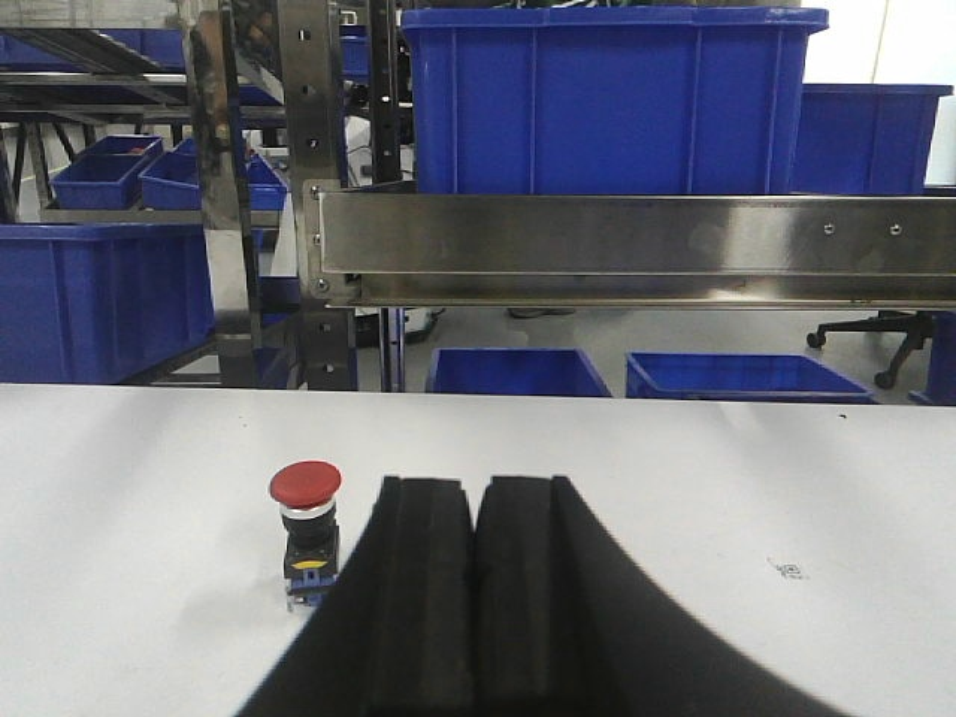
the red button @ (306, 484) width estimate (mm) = 36
